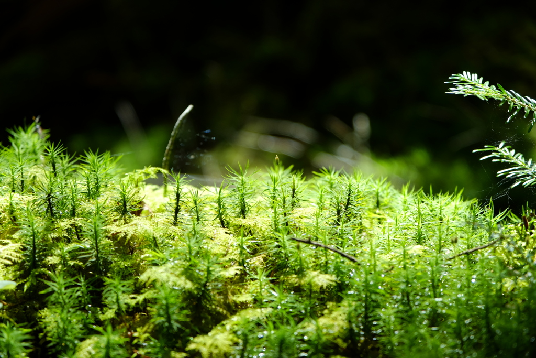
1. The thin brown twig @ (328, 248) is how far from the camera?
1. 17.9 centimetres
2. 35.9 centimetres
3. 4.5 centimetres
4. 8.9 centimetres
2
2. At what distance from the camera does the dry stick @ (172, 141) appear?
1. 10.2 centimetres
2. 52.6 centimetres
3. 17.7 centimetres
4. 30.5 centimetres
2
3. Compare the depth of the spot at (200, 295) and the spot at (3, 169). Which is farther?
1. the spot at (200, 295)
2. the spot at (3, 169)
2
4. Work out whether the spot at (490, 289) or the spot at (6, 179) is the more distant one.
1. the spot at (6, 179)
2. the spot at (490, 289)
1
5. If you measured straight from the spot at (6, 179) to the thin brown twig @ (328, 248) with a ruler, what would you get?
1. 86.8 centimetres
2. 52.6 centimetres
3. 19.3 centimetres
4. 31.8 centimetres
4
